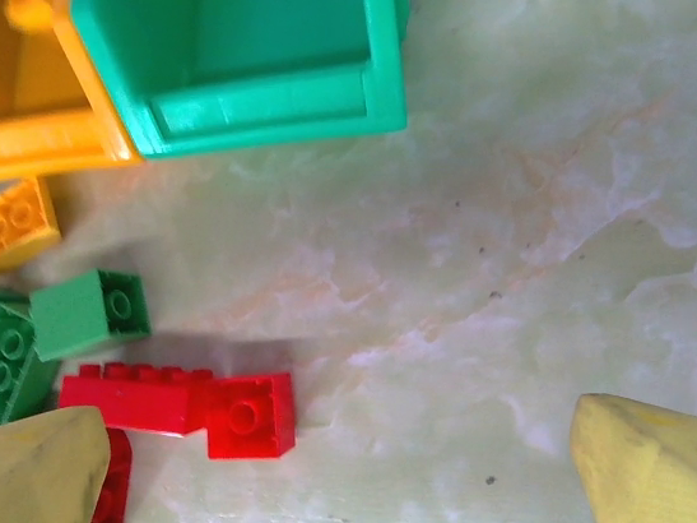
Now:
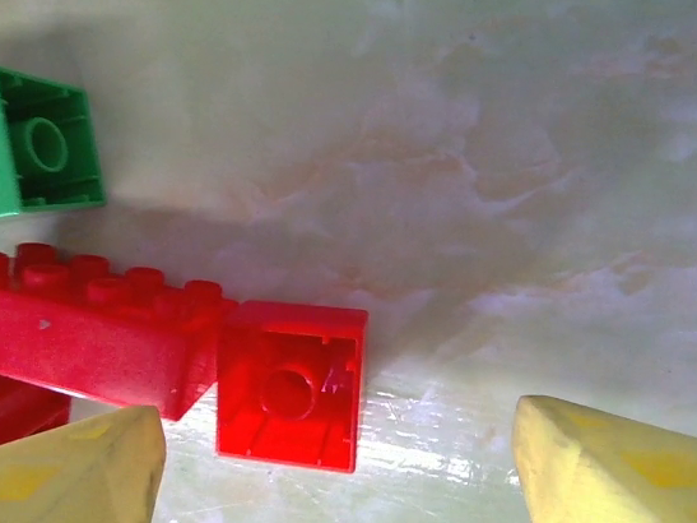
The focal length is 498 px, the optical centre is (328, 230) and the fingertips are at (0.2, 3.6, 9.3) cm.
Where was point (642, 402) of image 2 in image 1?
[453, 405]
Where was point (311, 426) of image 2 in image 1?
[257, 435]
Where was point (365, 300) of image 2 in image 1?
[291, 368]
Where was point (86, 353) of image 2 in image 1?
[139, 407]
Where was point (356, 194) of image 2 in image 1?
[279, 309]
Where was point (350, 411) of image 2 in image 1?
[274, 421]
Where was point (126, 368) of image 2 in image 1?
[159, 412]
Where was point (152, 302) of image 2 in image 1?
[172, 377]
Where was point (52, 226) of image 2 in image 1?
[123, 351]
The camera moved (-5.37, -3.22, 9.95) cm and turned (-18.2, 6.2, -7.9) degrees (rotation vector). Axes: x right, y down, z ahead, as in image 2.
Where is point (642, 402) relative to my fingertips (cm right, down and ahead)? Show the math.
In image 1: (453, 405)
Lens distortion: small
With the camera's turn undone = (453, 405) rotated by (18.2, -6.2, 7.9) degrees = (378, 249)
Parallax in x = 378 − 642 = -264 px
Pixels from centre = 378 − 328 = 50 px
Depth = (focal length × move right − pixels from centre × move ahead) / parallax = (498 × (-5.37) − 50 × 9.95) / (-264) = (-2674.26 − 497.5) / (-264) = -3171.76 / (-264) = 12.0 cm
Right of the camera = (x − centre x) × depth / focal length = (642 − 328) × 12.0 / 498 = 7.6 cm
Down from the camera = (y − centre y) × depth / focal length = (402 − 230) × 12.0 / 498 = 4.1 cm
From the fingertips = (right, down, depth) − fingertips = (7.6, 4.1, 12.0) − (0.2, 3.6, 9.3) = (7.4, 0.5, 2.7) cm
Between the fingers? no
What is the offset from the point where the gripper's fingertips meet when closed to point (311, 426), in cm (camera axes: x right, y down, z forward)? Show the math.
In image 1: (257, 435)
Lens distortion: small
With the camera's turn undone = (257, 435) rotated by (18.2, -6.2, 7.9) degrees = (192, 255)
Parallax in y = 255 − 426 = -171 px
Pixels from centre = 255 − 230 = 25 px
Depth = (focal length × move down − pixels from centre × move ahead) / parallax = (498 × (-3.22) − 25 × 9.95) / (-171) = (-1603.56 − 248.75) / (-171) = -1852.31 / (-171) = 10.8 cm
Right of the camera = (x − centre x) × depth / focal length = (311 − 328) × 10.8 / 498 = -0.4 cm
Down from the camera = (y − centre y) × depth / focal length = (426 − 230) × 10.8 / 498 = 4.3 cm
From the fingertips = (right, down, depth) − fingertips = (-0.4, 4.3, 10.8) − (0.2, 3.6, 9.3) = (-0.6, 0.7, 1.5) cm
Between the fingers? maybe
